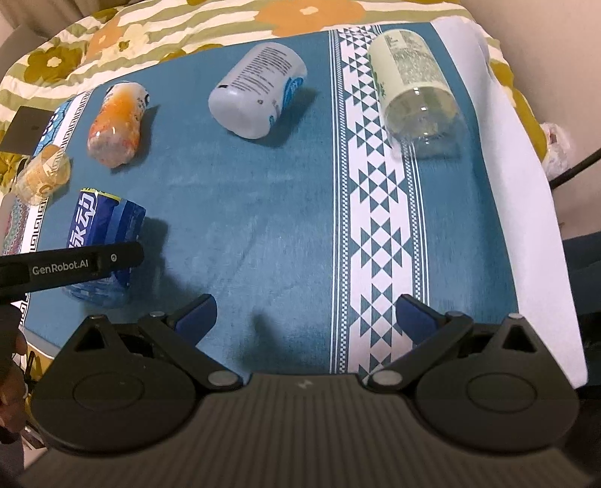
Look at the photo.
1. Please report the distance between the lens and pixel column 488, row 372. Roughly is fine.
Relative to the camera, pixel column 488, row 372 sits at a depth of 5 cm.
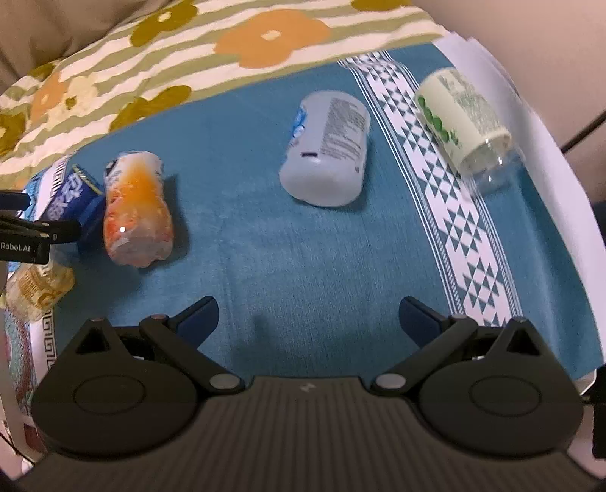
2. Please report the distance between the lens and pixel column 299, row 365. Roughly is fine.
Relative to the camera, pixel column 299, row 365 sits at a depth of 19 cm.
